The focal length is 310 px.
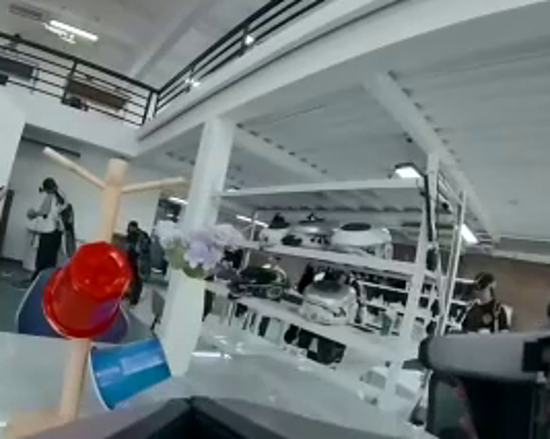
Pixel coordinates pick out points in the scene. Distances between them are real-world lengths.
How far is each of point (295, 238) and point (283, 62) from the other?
1.38 m

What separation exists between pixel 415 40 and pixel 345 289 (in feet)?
5.00

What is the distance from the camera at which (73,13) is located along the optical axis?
548.2cm

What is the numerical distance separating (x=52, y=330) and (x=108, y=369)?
894 millimetres

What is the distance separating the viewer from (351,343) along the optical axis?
160.2cm

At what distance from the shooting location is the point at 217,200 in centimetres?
295.6

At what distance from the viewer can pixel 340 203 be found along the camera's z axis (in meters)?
2.35

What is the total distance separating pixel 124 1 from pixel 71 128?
3623 mm

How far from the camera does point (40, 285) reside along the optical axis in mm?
894

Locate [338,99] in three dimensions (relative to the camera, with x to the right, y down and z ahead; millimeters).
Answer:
(612, -1092, 2895)

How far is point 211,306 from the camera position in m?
3.46

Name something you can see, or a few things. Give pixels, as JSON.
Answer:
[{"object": "red cup", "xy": [87, 289]}]

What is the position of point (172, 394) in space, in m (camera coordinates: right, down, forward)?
(-0.170, 0.316, 0.483)

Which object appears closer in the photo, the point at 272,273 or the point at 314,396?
the point at 314,396

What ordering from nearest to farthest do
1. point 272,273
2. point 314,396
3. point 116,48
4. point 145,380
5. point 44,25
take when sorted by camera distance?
point 145,380
point 314,396
point 272,273
point 44,25
point 116,48

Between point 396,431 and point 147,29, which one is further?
point 147,29

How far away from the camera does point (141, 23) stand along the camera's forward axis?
20.008 ft

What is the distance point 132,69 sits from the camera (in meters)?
6.69
